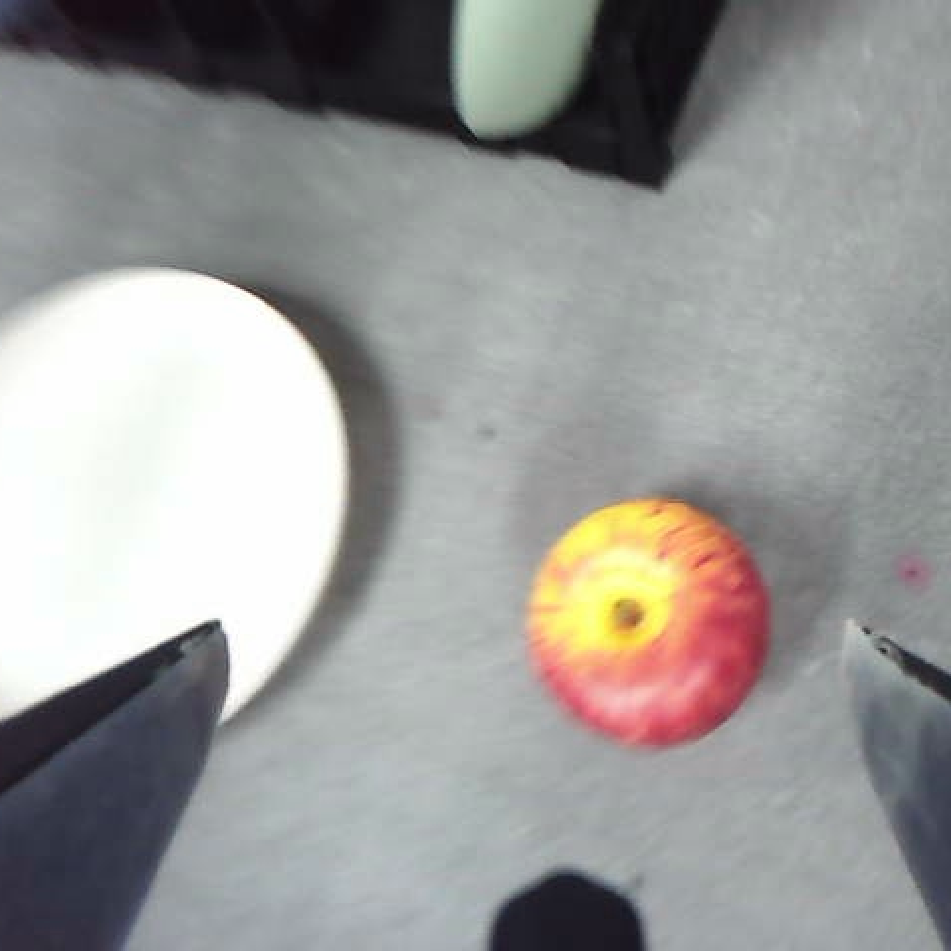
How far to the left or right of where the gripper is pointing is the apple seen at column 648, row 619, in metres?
0.026 m right.
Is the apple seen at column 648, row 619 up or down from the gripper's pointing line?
Down.
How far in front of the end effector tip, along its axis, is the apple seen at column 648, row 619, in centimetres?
Around 10.5 cm.
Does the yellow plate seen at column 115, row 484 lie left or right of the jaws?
Left.
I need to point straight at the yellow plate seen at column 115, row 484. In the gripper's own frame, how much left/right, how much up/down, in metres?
0.184 m left and 0.068 m down.
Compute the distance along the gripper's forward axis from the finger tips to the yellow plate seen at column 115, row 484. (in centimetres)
Around 23.3 cm.
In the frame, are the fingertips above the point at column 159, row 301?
No.
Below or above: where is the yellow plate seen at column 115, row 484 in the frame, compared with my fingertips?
Above.
